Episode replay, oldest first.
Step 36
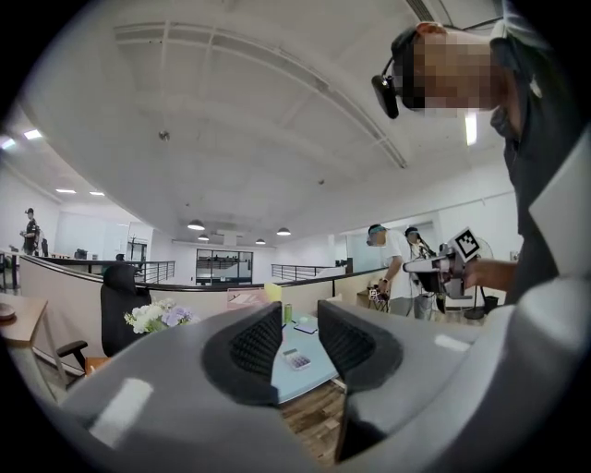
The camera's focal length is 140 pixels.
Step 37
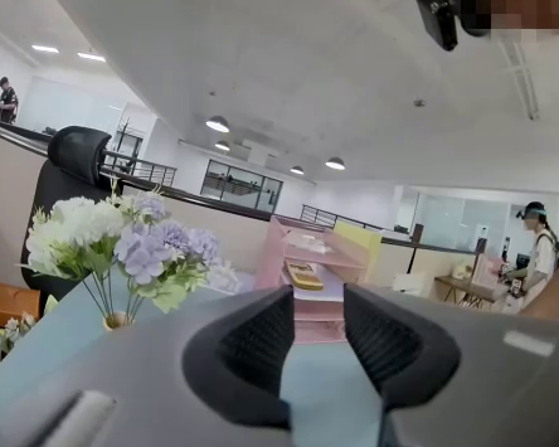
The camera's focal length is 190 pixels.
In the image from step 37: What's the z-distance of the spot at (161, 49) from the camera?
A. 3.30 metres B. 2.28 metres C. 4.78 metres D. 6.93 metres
B

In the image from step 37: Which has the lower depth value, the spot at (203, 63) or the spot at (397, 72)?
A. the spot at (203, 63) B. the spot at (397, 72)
B

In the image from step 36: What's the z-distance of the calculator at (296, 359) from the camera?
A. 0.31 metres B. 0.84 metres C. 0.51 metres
C

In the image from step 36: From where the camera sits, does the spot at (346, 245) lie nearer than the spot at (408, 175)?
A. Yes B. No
B

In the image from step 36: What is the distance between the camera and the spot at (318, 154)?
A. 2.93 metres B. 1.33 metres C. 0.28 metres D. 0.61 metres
A

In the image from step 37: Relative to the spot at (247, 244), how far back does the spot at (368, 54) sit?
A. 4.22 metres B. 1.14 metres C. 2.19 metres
B

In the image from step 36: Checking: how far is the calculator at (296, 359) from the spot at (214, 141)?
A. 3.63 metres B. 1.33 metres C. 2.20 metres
A

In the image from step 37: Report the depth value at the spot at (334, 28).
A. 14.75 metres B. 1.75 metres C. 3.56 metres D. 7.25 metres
B

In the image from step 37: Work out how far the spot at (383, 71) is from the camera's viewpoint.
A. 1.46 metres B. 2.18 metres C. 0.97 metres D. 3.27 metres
B

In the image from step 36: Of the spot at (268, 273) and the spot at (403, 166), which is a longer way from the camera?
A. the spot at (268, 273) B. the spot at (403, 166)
A

